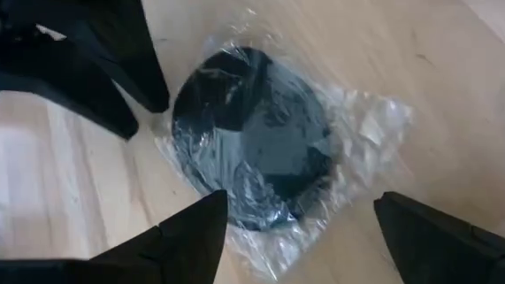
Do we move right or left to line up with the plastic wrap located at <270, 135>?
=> left
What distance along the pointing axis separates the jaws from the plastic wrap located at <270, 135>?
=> around 2.7 cm
